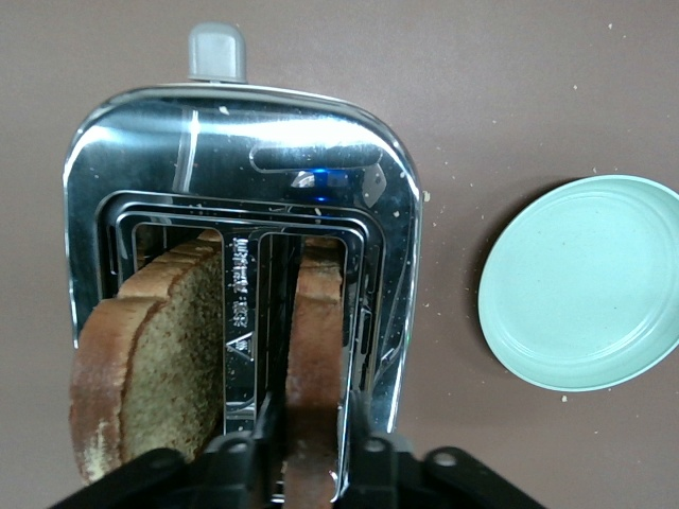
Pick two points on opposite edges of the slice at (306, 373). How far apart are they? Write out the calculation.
Actual size ~ 1.8 cm
Endpoints: (288, 373), (341, 374)
Size in pixels = sqrt((341 - 288)**2 + (374 - 373)**2) = 53 px
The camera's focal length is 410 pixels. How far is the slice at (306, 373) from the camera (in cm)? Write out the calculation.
Depth = focal length * actual size / size in pixels = 410 * 1.8 / 53 = 13.9 cm
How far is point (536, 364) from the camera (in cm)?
38.3
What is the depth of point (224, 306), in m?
0.178
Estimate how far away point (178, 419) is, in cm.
18.2
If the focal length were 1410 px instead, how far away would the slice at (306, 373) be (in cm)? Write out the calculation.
Depth = focal length * actual size / size in pixels = 1410 * 1.8 / 53 = 47.9 cm
